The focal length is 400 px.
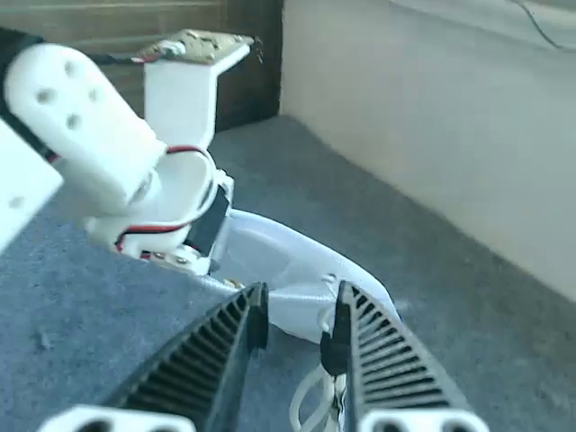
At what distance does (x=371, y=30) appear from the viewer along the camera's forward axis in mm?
517

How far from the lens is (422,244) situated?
0.50 metres

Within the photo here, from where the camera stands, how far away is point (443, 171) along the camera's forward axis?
1.684ft

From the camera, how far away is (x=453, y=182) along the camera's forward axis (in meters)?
0.51

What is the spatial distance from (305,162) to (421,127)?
191mm

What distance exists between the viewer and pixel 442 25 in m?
0.44

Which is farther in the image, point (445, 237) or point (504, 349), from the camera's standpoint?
point (445, 237)

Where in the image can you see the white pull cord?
(308,400)

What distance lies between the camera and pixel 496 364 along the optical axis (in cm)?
37.9

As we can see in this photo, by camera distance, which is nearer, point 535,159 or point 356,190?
point 535,159

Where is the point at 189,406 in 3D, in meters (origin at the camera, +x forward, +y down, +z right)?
(0.080, 0.037, -0.022)

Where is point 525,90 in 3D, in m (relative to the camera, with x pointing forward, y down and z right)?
(0.399, -0.123, 0.221)

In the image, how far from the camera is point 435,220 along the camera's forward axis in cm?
53.7

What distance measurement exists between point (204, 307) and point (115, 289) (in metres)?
0.09

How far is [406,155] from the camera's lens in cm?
55.1

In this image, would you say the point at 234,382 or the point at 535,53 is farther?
the point at 535,53

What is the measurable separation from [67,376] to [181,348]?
1.024ft

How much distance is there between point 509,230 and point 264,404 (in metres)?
0.33
